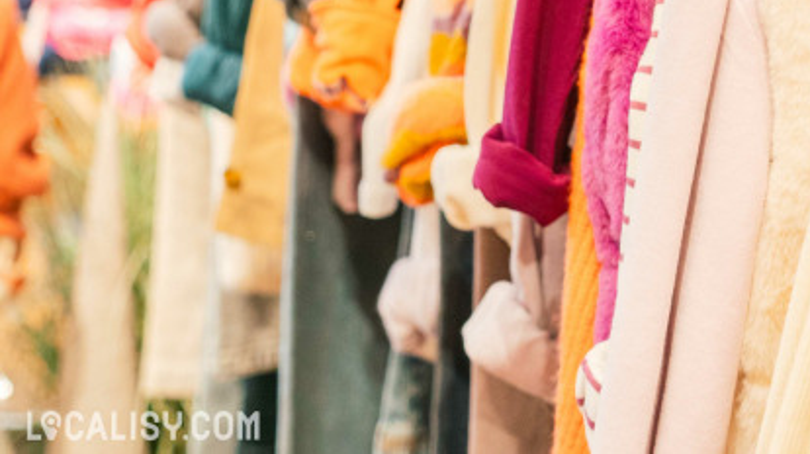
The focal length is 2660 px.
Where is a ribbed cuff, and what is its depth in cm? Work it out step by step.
Pixel: (519, 179)
Edges: (480, 149), (564, 212)
Size in the image = √((564 − 480)² + (212 − 149)²) = 105 px
Actual size ≈ 6.1 cm
Depth = focal length × actual size ÷ size in the image = 2660 × 6.1 ÷ 105 = 154.5 cm
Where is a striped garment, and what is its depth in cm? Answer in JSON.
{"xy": [634, 124], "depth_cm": 142.8}
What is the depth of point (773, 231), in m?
1.352
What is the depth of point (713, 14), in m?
1.354
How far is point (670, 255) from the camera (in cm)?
135.6
